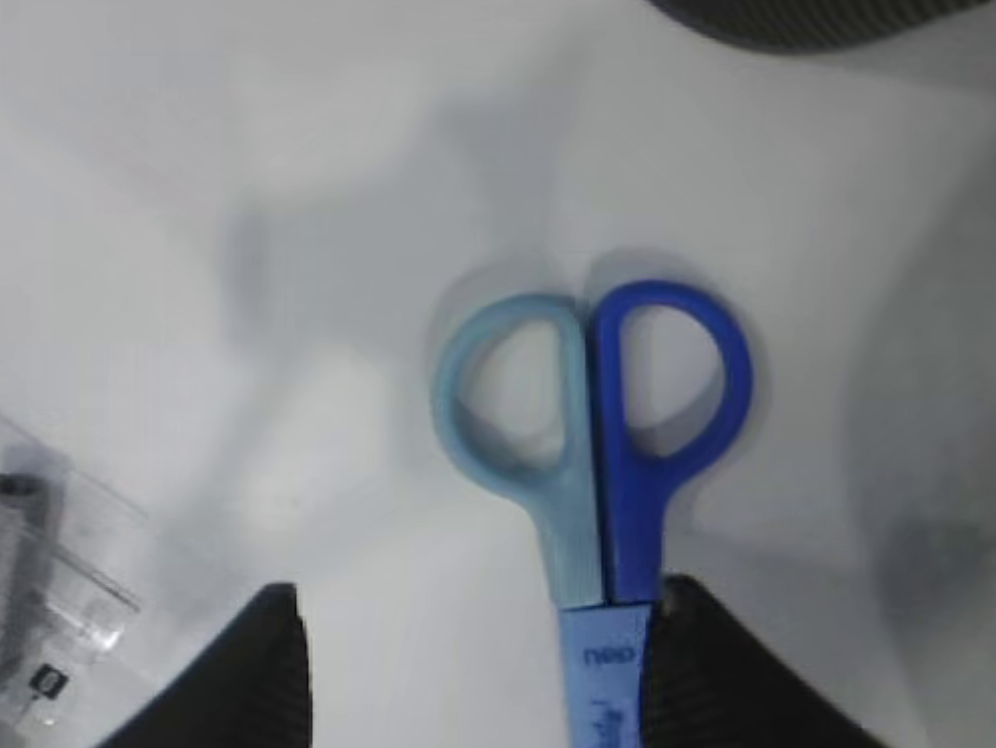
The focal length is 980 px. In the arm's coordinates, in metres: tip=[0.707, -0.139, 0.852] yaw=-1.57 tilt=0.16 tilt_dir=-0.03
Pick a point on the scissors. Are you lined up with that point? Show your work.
Scissors: pixel (596, 462)
Spot straight below the gripper: (465, 480)
Error right in the image ~ 0.022 m
Error up in the image ~ 0.002 m
Image right, in the arm's axes = (cos(yaw), sin(yaw)) = (cos(-1.57), sin(-1.57)) = (0.001, -1.000)
Image up, in the arm's axes = (-sin(yaw), cos(yaw)) = (1.000, 0.001)
Move = error right * image right + error up * image up = 0.022 * (0.001, -1.000) + 0.002 * (1.000, 0.001) = (0.002, -0.022) m
Target = tip + move = (0.707, -0.139) + (0.002, -0.022) = (0.709, -0.161) m
Distance to move = sqrt(0.002**2 + (-0.022)**2) = 0.022 m
Lined up (within 0.02 m)? 0.022 >= 0.02, so no
